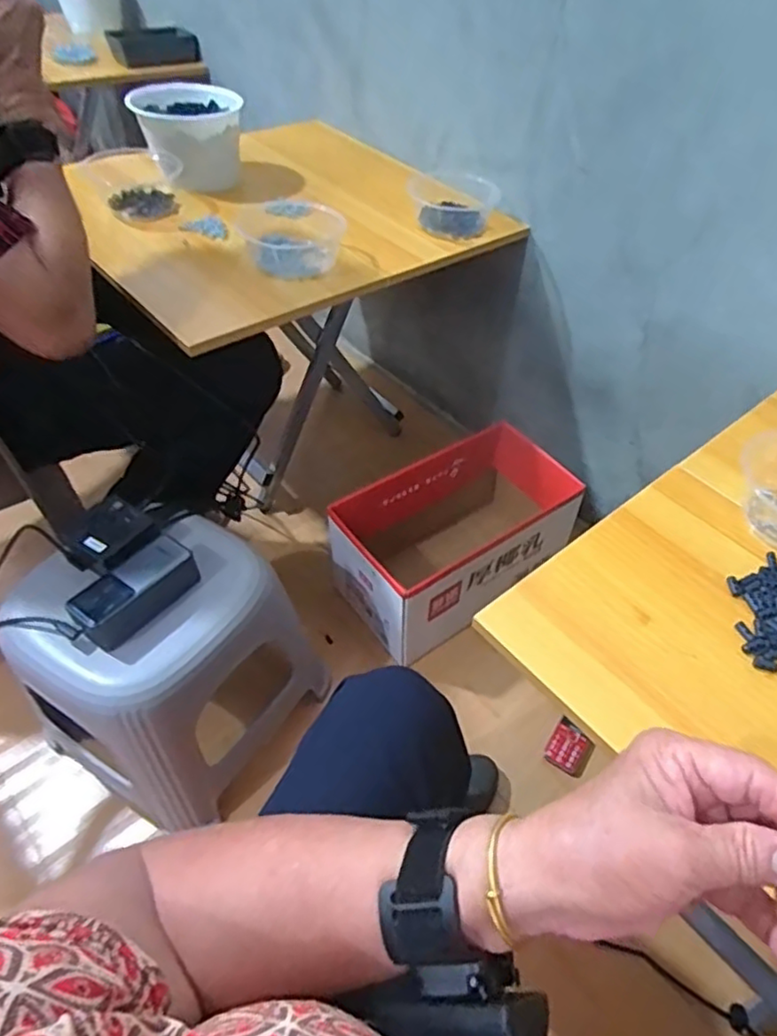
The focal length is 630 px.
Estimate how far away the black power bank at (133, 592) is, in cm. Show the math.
Edges: (83, 631), (191, 552)
Physical size ≈ 15.3 cm
Apparent size = √((191 - 83)² + (631 - 552)²) = 134 px
Distance from the camera = focal length · physical size / apparent size = 630 · 15.3 / 134 = 71.9 cm
